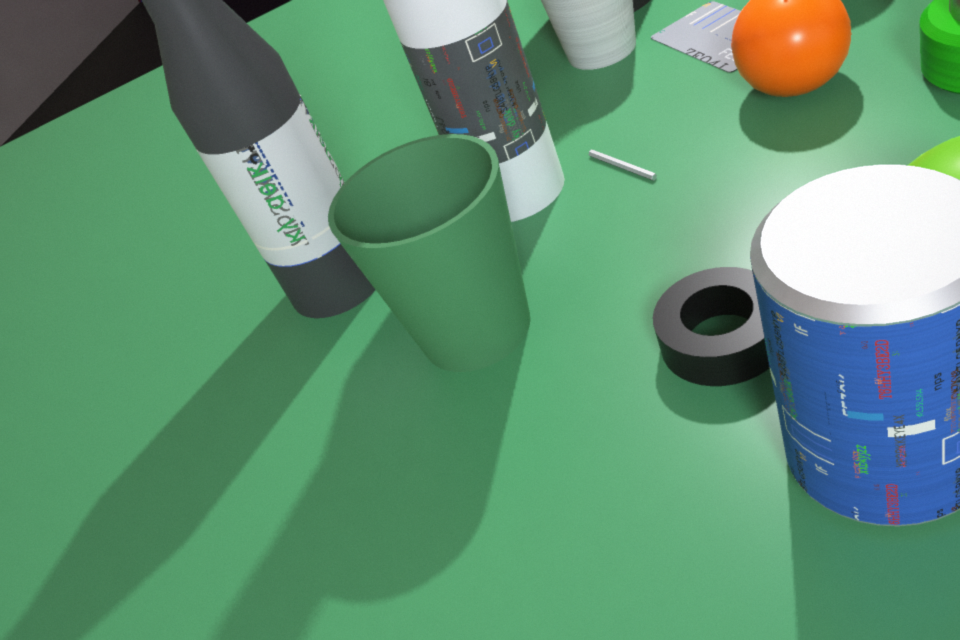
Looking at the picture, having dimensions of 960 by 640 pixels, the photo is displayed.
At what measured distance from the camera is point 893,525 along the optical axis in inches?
13.24

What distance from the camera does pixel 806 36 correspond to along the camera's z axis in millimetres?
508

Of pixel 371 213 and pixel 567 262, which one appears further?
pixel 567 262

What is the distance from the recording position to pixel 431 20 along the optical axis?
46.9 centimetres

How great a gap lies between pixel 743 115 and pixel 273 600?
369mm

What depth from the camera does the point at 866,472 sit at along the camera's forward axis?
320 millimetres

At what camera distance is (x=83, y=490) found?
0.501 metres

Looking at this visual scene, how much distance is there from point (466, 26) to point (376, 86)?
278 millimetres

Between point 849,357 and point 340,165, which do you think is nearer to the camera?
point 849,357

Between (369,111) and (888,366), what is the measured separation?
1.653 feet

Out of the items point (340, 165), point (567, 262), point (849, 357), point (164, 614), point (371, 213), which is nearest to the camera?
point (849, 357)

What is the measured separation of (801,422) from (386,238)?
22.9cm

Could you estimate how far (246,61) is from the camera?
1.484ft

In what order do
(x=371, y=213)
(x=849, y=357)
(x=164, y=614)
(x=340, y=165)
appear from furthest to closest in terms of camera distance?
(x=340, y=165) > (x=371, y=213) > (x=164, y=614) > (x=849, y=357)

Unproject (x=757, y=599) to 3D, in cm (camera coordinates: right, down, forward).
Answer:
(9.8, 9.9, 33.8)

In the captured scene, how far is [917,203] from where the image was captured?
29.6 cm

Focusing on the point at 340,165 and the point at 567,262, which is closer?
the point at 567,262

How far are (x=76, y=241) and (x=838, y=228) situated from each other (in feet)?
1.924

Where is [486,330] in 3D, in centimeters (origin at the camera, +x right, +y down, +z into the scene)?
(0.3, 0.5, 45.2)

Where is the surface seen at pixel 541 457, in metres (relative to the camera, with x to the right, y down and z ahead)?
(0.027, 0.060, 0.417)

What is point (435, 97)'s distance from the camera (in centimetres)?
50.5

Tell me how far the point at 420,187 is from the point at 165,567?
0.218 m

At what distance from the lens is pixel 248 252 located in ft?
2.037
